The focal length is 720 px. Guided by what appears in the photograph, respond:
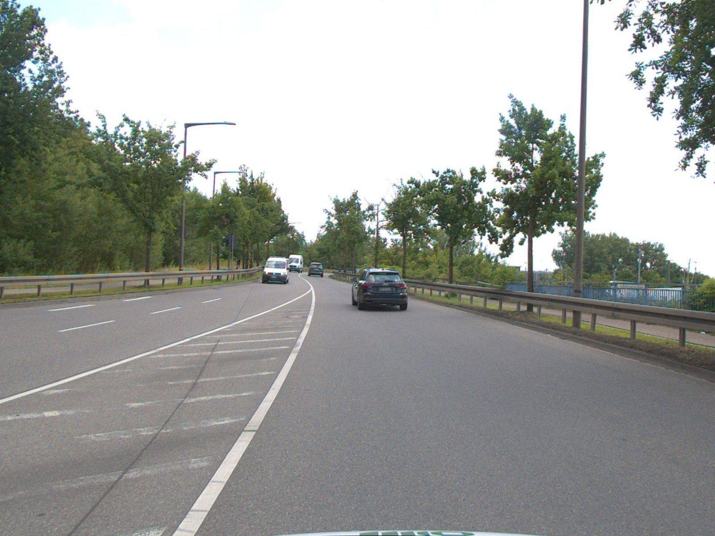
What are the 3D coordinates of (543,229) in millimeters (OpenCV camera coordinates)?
(6479, -1277, 24956)

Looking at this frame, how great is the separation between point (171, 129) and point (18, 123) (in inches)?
507

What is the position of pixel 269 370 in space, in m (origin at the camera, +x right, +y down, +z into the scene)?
(-1.34, 1.49, 11.04)

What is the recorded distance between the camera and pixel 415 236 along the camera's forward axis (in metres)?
48.4

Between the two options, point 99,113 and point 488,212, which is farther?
point 488,212

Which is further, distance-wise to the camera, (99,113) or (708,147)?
(99,113)

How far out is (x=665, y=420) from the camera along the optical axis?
24.3 ft

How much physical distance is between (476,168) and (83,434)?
30.0 metres

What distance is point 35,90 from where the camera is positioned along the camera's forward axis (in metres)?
24.2

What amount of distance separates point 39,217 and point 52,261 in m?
4.35

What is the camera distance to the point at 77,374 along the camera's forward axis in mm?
10337

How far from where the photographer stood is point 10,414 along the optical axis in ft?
24.6

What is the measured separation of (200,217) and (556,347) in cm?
3477

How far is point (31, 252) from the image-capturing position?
34.4 meters

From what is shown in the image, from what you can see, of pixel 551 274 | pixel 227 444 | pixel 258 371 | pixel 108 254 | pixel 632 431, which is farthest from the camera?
pixel 108 254

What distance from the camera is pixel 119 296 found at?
97.6ft

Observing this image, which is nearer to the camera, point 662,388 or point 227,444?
point 227,444

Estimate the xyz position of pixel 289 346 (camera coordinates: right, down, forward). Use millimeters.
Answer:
(-1323, 1465, 14146)

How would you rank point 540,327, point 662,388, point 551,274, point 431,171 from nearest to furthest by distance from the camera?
point 662,388 < point 540,327 < point 551,274 < point 431,171

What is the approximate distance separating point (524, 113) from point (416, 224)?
2370 centimetres

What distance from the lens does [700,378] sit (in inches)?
410

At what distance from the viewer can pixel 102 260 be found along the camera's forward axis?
4546 centimetres

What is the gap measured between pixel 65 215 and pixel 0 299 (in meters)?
14.0
